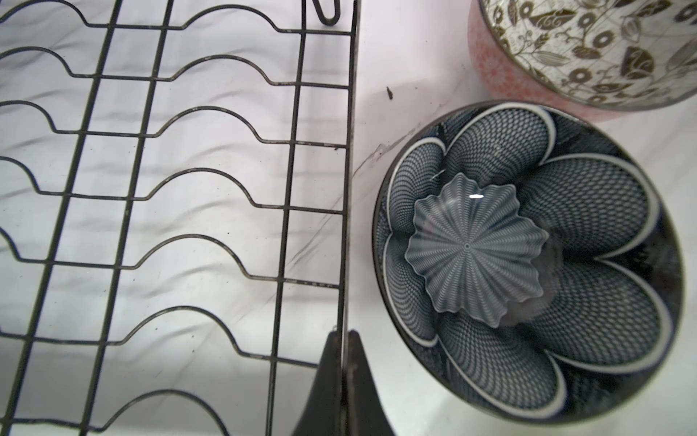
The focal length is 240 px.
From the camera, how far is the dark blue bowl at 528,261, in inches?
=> About 5.2 in.
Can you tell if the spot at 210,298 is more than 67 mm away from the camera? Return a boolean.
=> True
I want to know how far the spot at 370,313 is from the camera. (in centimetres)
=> About 14.7 cm.
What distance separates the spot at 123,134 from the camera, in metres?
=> About 0.159 m.
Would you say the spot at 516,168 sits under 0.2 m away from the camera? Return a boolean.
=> True
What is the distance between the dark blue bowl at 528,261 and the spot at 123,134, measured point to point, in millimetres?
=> About 254 mm.
